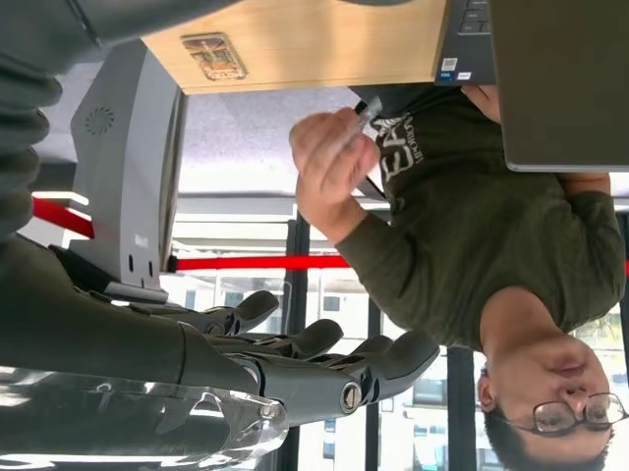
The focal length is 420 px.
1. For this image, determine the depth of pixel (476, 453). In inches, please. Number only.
113.1
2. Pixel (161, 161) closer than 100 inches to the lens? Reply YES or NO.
YES
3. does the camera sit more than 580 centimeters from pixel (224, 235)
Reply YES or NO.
NO
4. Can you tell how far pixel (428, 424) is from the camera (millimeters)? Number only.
3000
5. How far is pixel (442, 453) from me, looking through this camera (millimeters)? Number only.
2921
